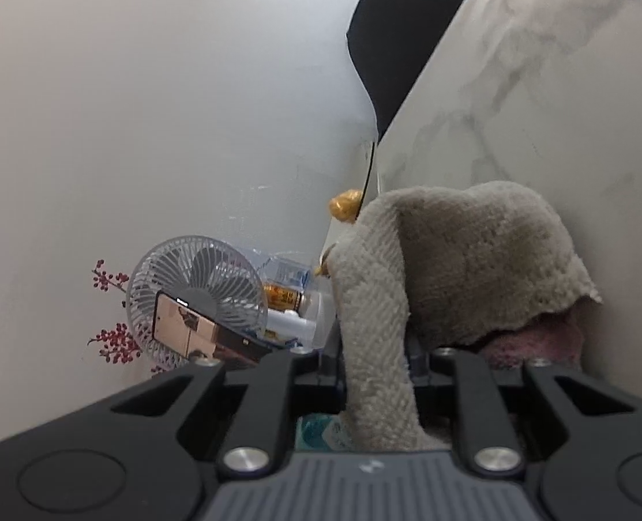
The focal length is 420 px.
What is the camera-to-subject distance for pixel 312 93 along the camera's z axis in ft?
3.966

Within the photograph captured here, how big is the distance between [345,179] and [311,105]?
10.65 inches

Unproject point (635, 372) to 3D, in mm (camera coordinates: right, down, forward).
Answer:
(89, 35, 96)

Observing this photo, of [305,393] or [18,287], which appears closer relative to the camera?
[305,393]

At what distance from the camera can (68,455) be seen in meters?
0.055

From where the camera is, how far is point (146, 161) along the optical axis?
0.957m

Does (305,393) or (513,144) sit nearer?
(305,393)

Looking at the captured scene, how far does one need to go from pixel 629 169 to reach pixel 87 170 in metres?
1.040

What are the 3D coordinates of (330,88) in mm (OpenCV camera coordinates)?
(22, -526, 1242)

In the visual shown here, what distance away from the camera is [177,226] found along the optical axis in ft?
2.994

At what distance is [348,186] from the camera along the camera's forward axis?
1.093 metres

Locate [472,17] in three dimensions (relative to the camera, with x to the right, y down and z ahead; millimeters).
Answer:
(130, -217, 319)

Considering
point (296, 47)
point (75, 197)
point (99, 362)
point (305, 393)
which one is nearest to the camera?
point (305, 393)

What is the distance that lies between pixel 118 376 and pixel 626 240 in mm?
805

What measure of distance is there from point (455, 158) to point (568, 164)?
0.450 ft

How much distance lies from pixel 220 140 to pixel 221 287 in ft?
2.118

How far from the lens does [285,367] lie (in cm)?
9.1

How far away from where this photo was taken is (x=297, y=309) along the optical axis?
32.44 inches

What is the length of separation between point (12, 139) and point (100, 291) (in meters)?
0.509

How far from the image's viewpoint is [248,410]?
7.3 cm

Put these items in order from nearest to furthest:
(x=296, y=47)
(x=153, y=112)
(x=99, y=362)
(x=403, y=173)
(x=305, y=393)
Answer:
1. (x=305, y=393)
2. (x=403, y=173)
3. (x=99, y=362)
4. (x=153, y=112)
5. (x=296, y=47)

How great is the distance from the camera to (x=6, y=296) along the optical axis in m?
0.717

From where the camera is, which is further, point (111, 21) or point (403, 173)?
point (111, 21)
